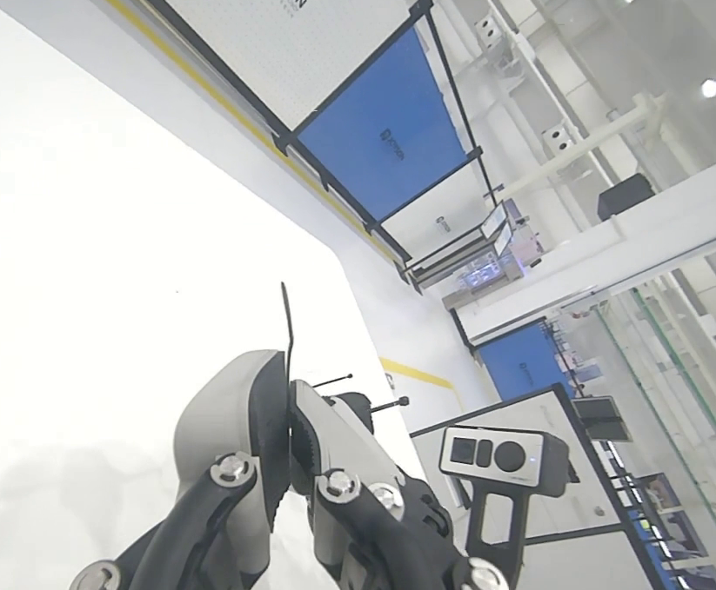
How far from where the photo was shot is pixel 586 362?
416.5 centimetres

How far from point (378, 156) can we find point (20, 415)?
2961mm

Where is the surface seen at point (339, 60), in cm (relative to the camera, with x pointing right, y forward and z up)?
(-12.6, 239.1, 120.6)

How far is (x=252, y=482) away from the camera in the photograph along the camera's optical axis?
3.14 inches

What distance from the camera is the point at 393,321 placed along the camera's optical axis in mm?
3009

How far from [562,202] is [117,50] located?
3923mm

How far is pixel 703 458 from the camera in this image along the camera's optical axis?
391.9 centimetres

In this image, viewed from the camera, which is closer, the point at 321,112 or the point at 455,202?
the point at 321,112

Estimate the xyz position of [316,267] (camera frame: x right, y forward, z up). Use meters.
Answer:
(-0.066, 0.628, 0.041)

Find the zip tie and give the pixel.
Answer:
(287, 327)

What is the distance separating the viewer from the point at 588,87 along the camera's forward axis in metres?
4.543

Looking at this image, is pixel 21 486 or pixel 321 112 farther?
pixel 321 112

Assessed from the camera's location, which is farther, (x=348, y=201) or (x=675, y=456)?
(x=675, y=456)

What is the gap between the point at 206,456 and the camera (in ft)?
0.294

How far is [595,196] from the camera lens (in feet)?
13.993

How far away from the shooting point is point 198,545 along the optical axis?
6.5 centimetres

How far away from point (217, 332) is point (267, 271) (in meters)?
0.156

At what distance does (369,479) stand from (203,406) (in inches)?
1.85
